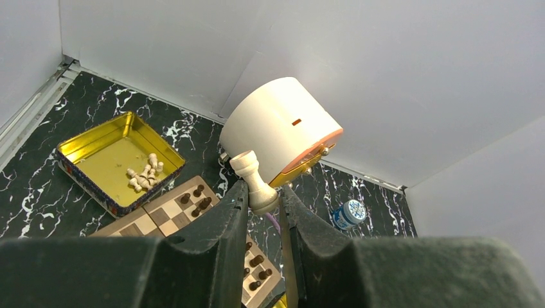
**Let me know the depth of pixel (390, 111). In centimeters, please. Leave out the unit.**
78.2

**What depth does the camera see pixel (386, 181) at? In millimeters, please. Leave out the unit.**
1040

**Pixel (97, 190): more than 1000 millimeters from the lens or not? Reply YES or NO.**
NO

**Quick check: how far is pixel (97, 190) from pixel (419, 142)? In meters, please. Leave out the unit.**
0.880

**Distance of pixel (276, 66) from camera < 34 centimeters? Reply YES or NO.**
NO

